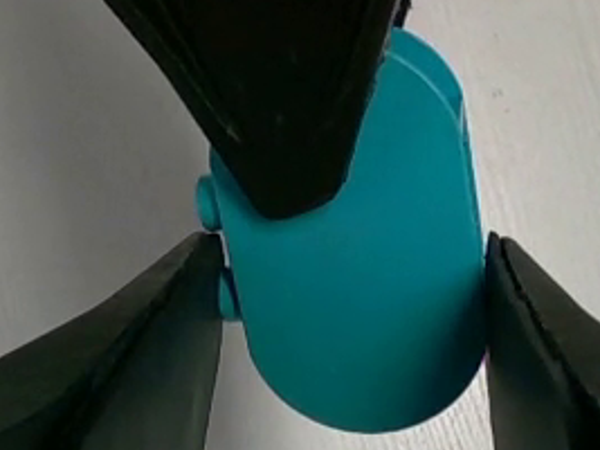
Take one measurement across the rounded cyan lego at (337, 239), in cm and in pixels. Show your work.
True span ~ 4.1 cm
Opposite edges: (220, 261), (477, 214)
Span in pixels = sqrt((477 - 220)**2 + (261 - 214)**2) = 261 px
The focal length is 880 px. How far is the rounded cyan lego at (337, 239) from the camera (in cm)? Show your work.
Depth = focal length * true span / span in pixels = 880 * 4.1 / 261 = 13.8 cm
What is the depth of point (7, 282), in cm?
31.8
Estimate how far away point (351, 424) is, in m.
0.143
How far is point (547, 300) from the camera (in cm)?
11.3
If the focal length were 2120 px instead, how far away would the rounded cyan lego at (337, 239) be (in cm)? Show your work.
Depth = focal length * true span / span in pixels = 2120 * 4.1 / 261 = 33.3 cm
